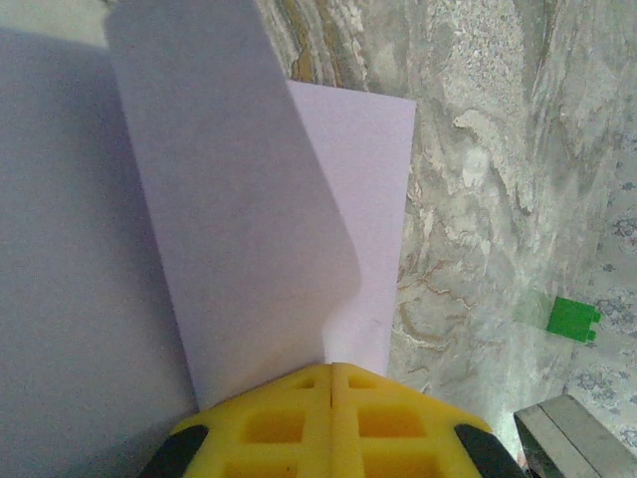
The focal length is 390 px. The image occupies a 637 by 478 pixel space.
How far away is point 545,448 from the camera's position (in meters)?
0.13

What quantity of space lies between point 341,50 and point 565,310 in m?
0.34

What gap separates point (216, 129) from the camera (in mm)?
61

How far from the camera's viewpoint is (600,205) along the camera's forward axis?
1.442 feet

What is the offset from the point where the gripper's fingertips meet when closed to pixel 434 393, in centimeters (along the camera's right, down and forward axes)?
(4.4, 2.8, 6.6)

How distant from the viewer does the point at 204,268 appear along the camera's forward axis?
0.06 metres

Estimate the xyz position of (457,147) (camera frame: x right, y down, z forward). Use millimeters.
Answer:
(44, -30, 129)

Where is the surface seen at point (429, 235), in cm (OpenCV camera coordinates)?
(3.4, -0.1, 12.6)

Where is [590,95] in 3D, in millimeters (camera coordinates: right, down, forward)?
(189, -102, 274)

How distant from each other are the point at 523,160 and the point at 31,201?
0.638ft

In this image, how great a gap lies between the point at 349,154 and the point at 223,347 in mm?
47

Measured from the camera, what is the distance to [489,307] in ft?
0.63

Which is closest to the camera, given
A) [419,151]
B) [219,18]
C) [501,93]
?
[219,18]

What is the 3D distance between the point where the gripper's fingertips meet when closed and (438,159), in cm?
7.4

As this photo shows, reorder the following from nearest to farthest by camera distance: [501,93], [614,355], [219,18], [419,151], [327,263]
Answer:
[219,18], [327,263], [419,151], [501,93], [614,355]

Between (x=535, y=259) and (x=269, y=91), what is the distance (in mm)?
235

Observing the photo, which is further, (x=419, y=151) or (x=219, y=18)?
(x=419, y=151)

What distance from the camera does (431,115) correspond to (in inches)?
4.39

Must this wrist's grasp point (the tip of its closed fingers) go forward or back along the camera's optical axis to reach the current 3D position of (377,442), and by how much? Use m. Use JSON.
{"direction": "back", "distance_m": 0.034}

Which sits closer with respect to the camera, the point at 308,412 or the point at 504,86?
the point at 308,412

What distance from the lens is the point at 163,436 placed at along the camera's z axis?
0.216 ft

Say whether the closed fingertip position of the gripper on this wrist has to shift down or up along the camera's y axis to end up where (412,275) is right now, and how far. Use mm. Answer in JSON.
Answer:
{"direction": "up", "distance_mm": 24}

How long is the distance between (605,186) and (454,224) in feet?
1.34

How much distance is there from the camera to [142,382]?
2.40 inches

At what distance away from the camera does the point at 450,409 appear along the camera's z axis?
0.07 metres

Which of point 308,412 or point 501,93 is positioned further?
point 501,93

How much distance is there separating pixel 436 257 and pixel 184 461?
10.1cm
